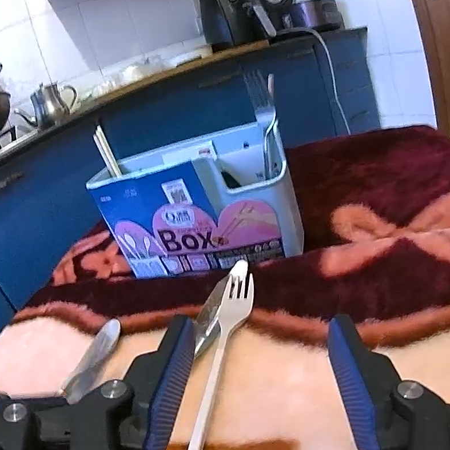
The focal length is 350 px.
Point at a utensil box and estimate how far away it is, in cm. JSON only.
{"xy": [174, 217], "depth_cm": 30.0}
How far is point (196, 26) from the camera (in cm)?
135.3
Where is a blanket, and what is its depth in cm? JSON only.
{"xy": [415, 248], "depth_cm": 26.1}
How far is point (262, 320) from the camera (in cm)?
24.9
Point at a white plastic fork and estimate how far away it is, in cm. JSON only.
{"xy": [234, 310], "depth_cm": 26.3}
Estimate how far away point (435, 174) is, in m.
0.35
